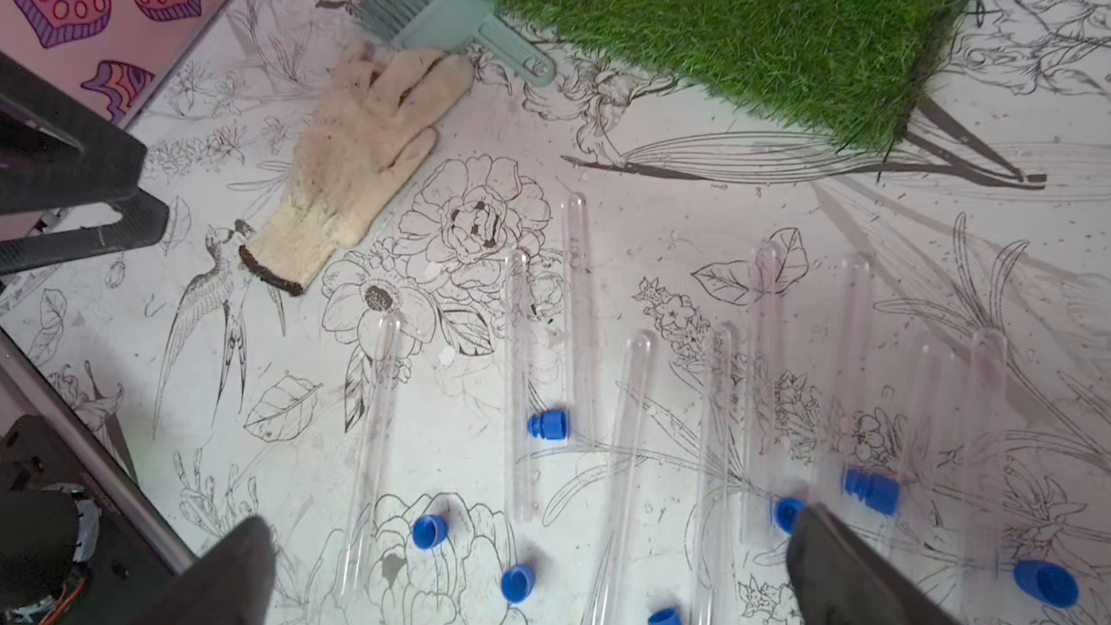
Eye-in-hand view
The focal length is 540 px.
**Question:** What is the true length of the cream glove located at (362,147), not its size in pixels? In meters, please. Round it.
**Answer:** 0.19 m

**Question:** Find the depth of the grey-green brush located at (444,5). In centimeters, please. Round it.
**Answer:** 45 cm

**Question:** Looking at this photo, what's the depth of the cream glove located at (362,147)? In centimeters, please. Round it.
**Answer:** 40 cm

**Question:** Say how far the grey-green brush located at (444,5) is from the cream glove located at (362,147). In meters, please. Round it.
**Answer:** 0.14 m

